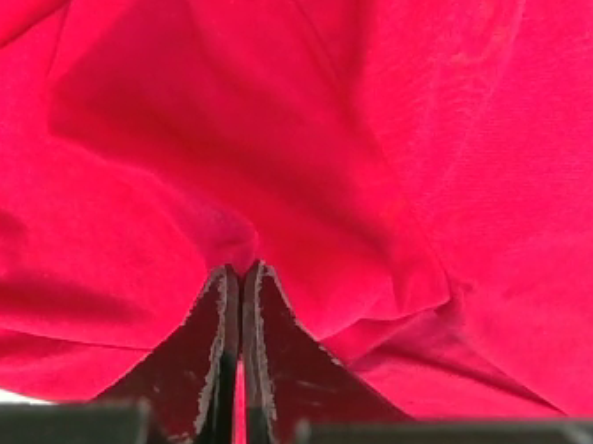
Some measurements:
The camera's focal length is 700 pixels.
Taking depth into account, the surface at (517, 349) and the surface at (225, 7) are two hundred twenty-four millimetres apart.
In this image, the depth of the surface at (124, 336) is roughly two hundred forty-six millimetres.
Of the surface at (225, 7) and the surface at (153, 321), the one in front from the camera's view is the surface at (225, 7).
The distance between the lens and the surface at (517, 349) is three hundred thirty-four millimetres.
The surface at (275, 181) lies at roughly two hundred twenty-six millimetres from the camera.
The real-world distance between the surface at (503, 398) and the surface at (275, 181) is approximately two hundred six millimetres.
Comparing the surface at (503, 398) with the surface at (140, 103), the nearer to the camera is the surface at (140, 103).
